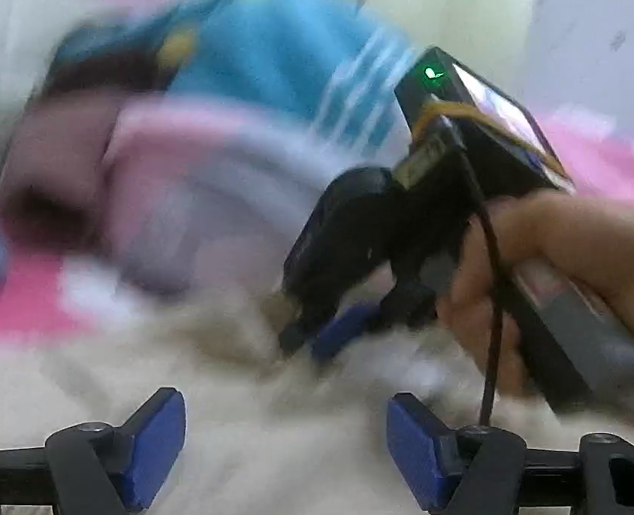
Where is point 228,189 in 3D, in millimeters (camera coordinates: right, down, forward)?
(-74, -57, 468)

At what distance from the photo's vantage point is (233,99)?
21.27 inches

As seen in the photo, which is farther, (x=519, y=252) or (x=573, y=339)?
(x=519, y=252)

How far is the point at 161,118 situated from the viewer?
513 millimetres

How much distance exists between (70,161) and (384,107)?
0.301 m

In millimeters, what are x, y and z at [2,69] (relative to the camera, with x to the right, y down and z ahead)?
(-579, -354, 893)

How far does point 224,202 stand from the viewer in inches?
18.43

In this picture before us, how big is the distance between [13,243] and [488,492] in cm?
53.2

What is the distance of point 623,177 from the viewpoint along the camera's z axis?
0.433 metres

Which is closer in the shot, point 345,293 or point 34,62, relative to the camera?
point 345,293

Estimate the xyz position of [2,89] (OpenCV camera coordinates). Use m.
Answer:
(-0.579, -0.317, 0.901)

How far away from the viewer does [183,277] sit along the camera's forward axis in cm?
48.3

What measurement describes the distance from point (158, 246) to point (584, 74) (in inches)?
100.00

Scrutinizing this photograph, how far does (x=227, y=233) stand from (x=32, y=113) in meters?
0.307

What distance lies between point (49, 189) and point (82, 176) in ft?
0.136

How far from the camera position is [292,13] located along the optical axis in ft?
1.812

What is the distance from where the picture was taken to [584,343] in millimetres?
188

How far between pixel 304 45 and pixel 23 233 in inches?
13.11

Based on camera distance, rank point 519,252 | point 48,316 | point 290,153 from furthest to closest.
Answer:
point 290,153 > point 48,316 > point 519,252

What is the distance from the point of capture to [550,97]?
244.7cm

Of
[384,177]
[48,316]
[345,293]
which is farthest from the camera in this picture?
[48,316]

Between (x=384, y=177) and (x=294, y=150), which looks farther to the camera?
(x=294, y=150)

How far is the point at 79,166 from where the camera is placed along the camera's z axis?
513mm
